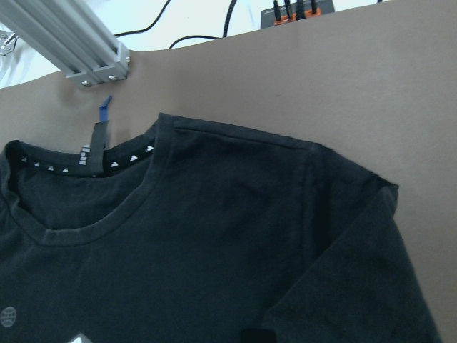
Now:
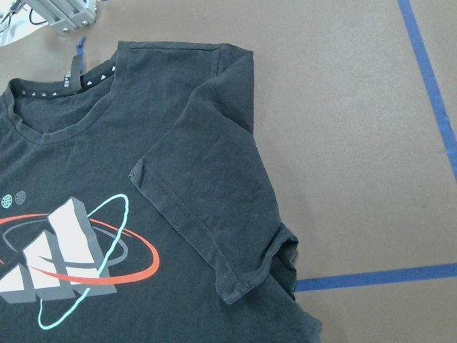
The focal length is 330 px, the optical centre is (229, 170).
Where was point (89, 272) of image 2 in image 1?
out of view
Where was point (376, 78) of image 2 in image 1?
out of view
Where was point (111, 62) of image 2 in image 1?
[146, 140]
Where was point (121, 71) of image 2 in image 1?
[160, 157]
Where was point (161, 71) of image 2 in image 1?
[218, 165]
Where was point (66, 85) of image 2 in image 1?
[82, 162]
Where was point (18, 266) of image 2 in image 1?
out of view
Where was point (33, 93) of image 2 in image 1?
[37, 164]
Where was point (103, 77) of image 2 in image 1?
[133, 158]
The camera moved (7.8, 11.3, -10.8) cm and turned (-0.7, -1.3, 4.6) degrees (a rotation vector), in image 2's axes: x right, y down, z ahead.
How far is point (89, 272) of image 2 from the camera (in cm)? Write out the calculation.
In image 1: out of view, so can't triangulate
Depth by eye ~ 35.5 cm
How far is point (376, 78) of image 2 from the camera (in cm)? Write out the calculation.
In image 1: out of view, so can't triangulate
Depth by eye ~ 32.0 cm
